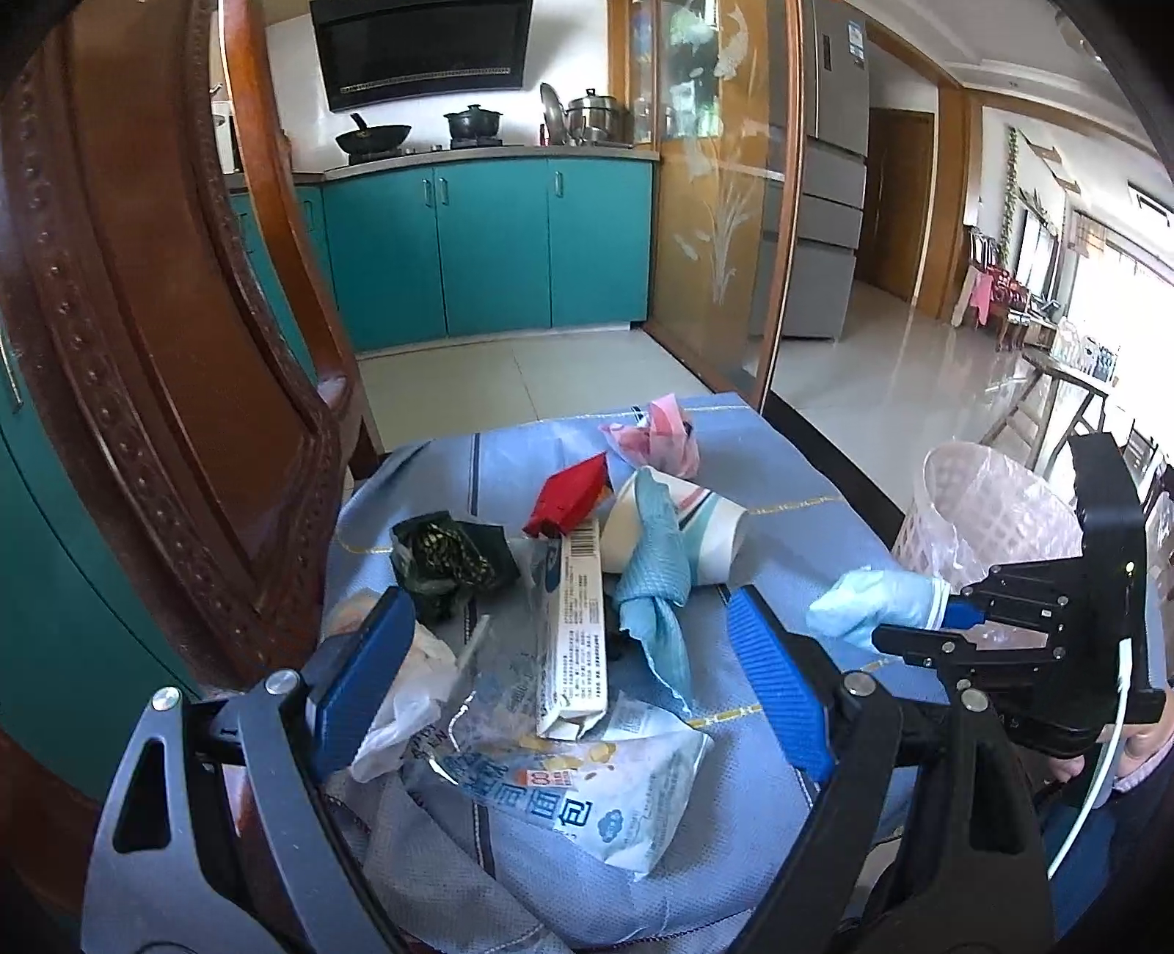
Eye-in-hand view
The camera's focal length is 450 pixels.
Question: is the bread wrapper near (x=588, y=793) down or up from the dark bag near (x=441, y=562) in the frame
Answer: down

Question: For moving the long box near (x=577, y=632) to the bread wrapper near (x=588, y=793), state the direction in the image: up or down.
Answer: down

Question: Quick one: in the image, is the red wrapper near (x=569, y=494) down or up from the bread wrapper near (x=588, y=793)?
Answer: up

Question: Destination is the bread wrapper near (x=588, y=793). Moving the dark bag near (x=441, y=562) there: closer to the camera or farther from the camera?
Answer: closer

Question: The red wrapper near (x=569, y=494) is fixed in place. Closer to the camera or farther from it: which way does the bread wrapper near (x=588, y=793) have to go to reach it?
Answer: farther

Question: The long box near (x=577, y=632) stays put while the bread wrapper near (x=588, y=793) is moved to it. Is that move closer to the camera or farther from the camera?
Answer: farther

